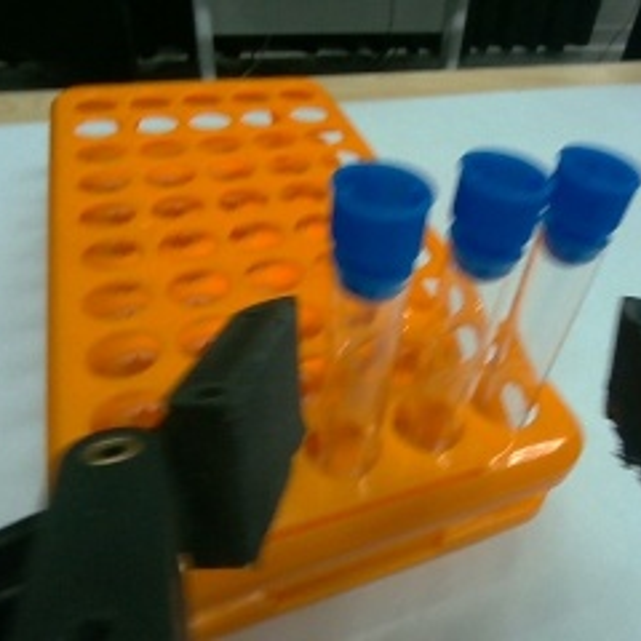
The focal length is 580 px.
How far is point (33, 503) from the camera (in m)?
0.17
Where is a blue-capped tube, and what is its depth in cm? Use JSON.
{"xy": [596, 180], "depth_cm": 10.8}
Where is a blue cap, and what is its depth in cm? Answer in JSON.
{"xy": [380, 196], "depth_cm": 9.1}
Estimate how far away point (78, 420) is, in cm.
13.6
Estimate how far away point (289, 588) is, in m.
0.14
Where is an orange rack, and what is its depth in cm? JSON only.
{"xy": [193, 166], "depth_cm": 22.5}
